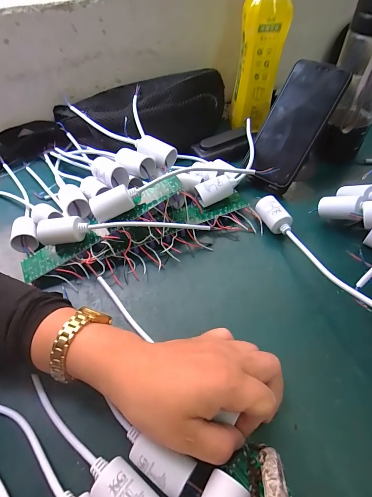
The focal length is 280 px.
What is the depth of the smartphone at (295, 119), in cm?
35.6
